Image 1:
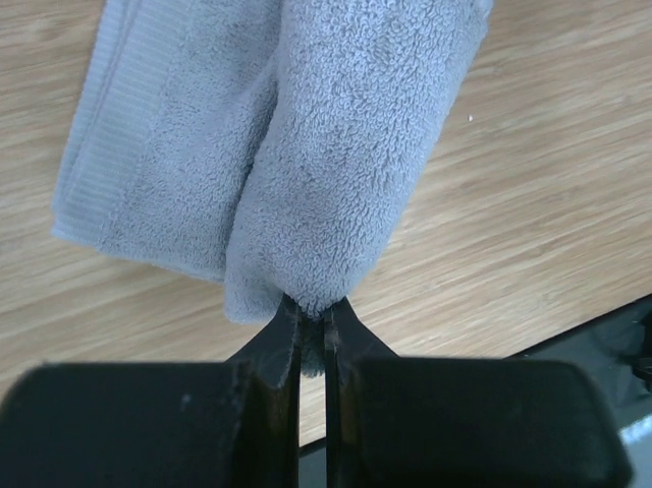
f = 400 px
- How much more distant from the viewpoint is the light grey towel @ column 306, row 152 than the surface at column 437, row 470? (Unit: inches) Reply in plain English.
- That's about 3.3 in.
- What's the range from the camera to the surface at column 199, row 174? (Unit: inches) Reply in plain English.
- I'd estimate 5.7 in.
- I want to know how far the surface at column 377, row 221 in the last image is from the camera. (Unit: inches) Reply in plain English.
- Roughly 4.4 in from the viewpoint.
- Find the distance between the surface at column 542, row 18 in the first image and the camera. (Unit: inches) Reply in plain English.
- 7.0 in from the camera.
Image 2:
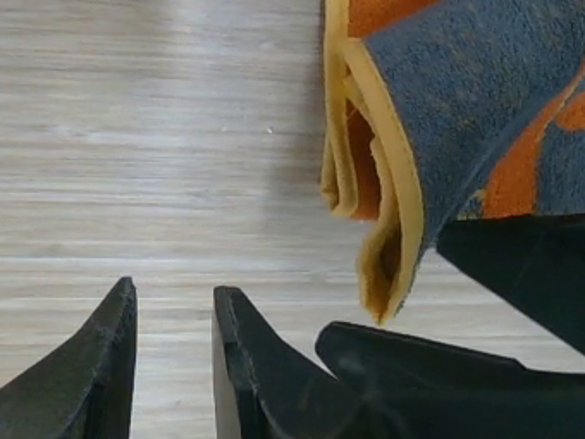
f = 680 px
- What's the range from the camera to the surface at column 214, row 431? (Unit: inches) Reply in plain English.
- Somewhere near 11.7 in.
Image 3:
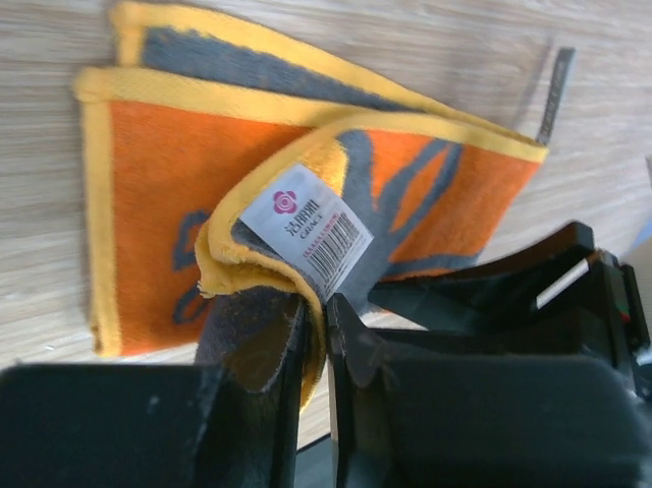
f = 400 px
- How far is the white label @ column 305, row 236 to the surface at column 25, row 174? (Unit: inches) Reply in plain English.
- Approximately 3.6 in.
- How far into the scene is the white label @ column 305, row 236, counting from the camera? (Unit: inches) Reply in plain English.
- Somewhere near 6.1 in.
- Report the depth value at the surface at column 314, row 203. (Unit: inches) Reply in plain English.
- 6.2 in, roughly.
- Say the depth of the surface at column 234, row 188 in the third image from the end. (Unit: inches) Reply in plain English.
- The depth is 5.8 in.
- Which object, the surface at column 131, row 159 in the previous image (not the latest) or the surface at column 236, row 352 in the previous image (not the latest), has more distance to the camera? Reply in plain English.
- Farther: the surface at column 131, row 159 in the previous image (not the latest)
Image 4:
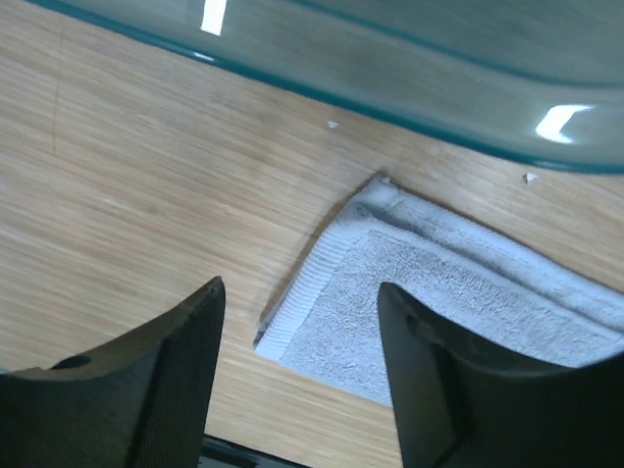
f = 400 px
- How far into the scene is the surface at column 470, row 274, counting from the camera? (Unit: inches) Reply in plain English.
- It's 7.5 in away.
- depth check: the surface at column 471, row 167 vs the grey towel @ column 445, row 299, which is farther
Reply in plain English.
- My answer is the grey towel @ column 445, row 299.
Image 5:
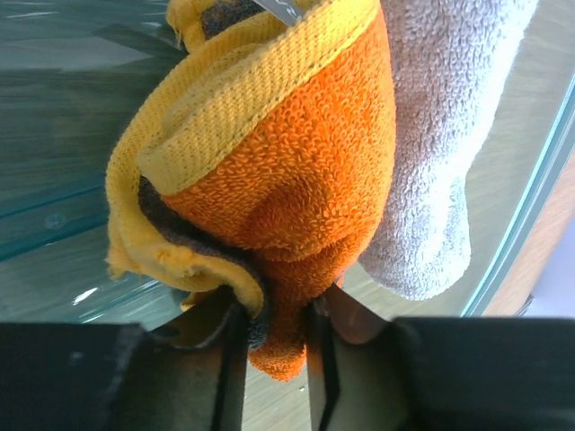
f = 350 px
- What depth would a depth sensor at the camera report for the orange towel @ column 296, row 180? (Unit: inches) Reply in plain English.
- 3.1 in or so.
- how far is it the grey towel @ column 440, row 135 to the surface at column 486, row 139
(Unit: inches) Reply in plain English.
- It's about 8.8 in.
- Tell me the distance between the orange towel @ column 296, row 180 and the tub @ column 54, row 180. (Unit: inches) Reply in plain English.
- Somewhere around 2.9 in.
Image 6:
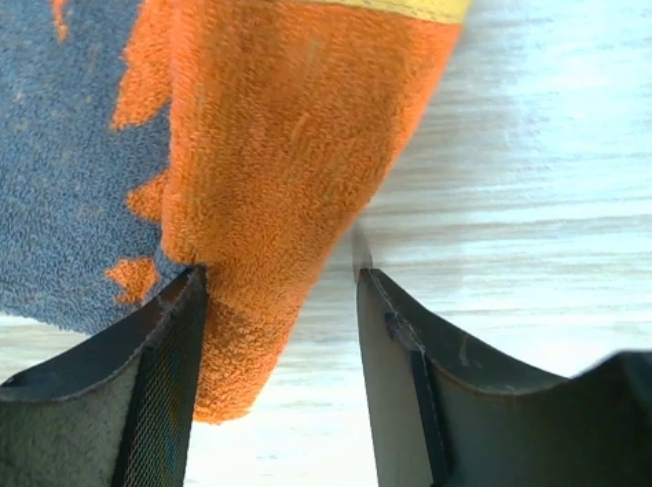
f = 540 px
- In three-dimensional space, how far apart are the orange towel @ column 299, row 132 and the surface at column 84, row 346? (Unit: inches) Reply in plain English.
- Around 2.4 in, point to point.
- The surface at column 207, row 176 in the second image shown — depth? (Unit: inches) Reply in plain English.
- About 9.3 in from the camera.
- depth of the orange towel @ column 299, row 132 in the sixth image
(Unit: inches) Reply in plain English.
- I'd estimate 4.7 in.
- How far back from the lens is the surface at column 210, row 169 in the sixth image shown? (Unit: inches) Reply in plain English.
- About 4.8 in.
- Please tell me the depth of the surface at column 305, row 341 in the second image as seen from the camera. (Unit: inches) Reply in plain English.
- 11.2 in, roughly.
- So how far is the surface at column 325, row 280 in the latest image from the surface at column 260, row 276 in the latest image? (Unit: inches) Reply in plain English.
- 0.9 in
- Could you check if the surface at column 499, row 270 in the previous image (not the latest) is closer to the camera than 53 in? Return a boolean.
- true
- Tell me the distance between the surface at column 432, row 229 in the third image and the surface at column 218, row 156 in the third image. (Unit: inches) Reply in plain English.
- ~5.4 in
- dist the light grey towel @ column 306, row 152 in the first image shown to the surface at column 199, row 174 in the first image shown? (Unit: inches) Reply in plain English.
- 2.1 in or so.
